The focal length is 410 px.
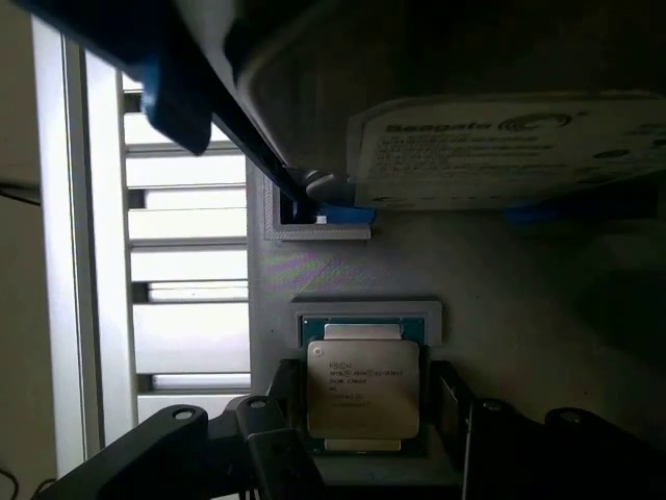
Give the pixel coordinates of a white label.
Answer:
[500,147]

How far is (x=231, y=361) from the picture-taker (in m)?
0.174

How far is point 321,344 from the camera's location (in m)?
0.150

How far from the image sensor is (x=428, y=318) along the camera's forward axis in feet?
0.501

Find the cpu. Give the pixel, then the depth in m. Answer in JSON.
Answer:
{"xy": [362, 389], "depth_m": 0.149}

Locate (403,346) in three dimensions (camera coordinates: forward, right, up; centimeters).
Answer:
(14.9, 2.6, -3.3)

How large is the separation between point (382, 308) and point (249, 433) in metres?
0.076

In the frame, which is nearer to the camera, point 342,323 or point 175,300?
point 342,323

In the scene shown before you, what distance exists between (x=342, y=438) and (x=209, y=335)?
0.069 m

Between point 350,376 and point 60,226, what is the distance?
0.135m

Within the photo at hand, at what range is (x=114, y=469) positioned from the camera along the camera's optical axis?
0.076m

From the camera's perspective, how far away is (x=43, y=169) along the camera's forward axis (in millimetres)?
170

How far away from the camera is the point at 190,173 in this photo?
0.172 meters

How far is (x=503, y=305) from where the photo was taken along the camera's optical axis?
0.162m

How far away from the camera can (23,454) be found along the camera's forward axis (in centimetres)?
105.9

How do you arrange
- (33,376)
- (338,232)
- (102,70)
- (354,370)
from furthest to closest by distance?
1. (33,376)
2. (102,70)
3. (354,370)
4. (338,232)

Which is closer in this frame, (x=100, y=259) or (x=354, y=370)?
(x=354, y=370)

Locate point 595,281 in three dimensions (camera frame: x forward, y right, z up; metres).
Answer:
(0.160, 0.104, -0.011)

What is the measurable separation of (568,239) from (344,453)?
12.0cm
